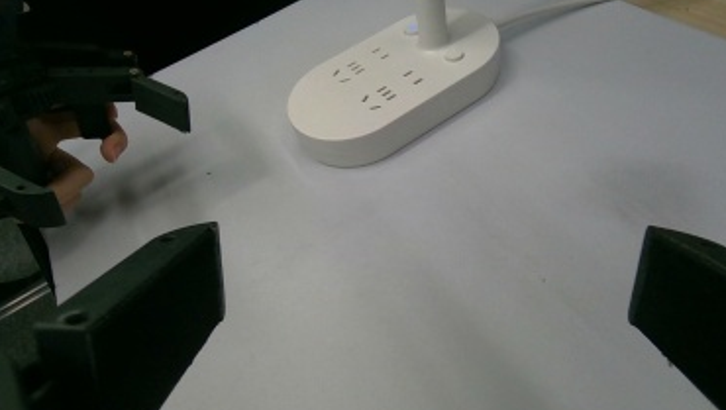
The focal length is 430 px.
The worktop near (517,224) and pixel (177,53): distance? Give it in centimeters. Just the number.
44.8

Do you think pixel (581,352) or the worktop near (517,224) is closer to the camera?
pixel (581,352)

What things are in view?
Table, white lamp base with sockets, cable, black grippers, fingers

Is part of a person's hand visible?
Yes, some fingers are visible at the left.

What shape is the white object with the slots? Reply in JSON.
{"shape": "elongated oval"}

